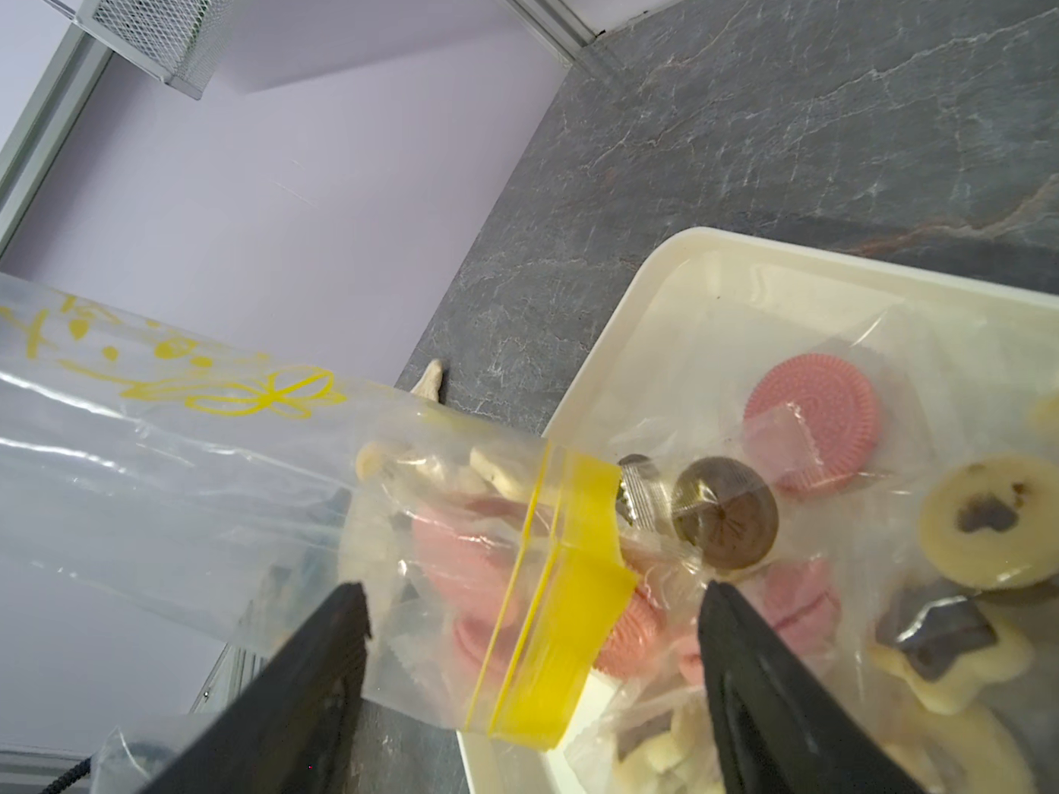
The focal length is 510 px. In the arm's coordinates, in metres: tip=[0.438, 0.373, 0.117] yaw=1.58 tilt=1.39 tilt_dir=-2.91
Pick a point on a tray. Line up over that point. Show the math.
Tray: at (770, 295)
Spot straight below the gripper: (825, 713)
Gap right in the picture: about 0.037 m, after correcting for the viewing angle (in raw pixels, the point is left of the landing spot)
Gap up in the picture: about 0.123 m
Picture right, in the arm's axes = (cos(yaw), sin(yaw)) = (cos(1.58), sin(1.58)) = (-0.009, 1.000)
Picture up, in the arm's axes = (-sin(yaw), cos(yaw)) = (-1.000, -0.009)
Move = gap right * picture right + gap up * picture up = 0.037 * (-0.009, 1.000) + 0.123 * (-1.000, -0.009) = (-0.123, 0.036) m
Goal = tip + move = (0.438, 0.373) + (-0.123, 0.036) = (0.315, 0.409) m
Distance to move = sqrt((-0.123)^2 + 0.036^2) = 0.128 m
Lined up before the move (within 0.02 m)? 0.128 >= 0.02, so no
